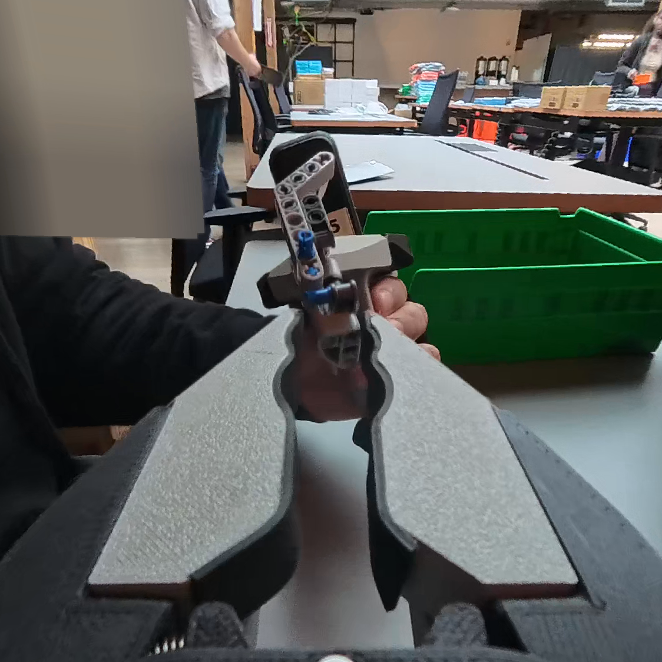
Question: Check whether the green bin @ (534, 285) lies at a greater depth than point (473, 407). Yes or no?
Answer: Yes

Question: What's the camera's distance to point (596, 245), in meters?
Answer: I'd estimate 0.579 meters.

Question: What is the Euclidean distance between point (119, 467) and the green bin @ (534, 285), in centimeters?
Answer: Looks like 40.7 centimeters.

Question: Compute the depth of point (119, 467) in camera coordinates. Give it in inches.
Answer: Approximately 3.2 inches.

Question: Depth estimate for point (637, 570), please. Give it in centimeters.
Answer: Looks like 6.3 centimeters.

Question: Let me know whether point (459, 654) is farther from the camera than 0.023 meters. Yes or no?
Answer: Yes

